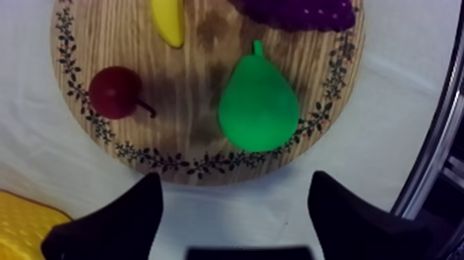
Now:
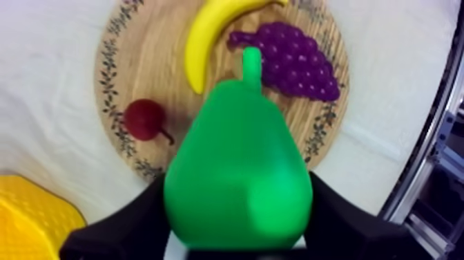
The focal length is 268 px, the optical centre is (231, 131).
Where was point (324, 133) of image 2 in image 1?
[344, 71]
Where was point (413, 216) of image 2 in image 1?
[452, 158]
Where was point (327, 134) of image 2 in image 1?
[348, 71]
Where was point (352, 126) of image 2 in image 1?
[374, 59]
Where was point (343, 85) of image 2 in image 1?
[357, 9]
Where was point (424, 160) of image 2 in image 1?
[458, 92]
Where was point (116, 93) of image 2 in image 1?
[79, 69]
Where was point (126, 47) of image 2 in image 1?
[81, 13]
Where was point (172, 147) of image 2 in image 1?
[155, 120]
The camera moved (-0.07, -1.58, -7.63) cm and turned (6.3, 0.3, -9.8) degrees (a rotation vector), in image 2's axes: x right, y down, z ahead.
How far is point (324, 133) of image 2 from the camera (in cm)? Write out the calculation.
Same point in image 1: (344, 71)
Lens distortion: too large to triangulate
Depth by eye ≈ 33.0 cm
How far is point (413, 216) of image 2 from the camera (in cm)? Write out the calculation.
Same point in image 1: (452, 158)
Lens distortion: too large to triangulate
Depth by eye ≈ 35.3 cm
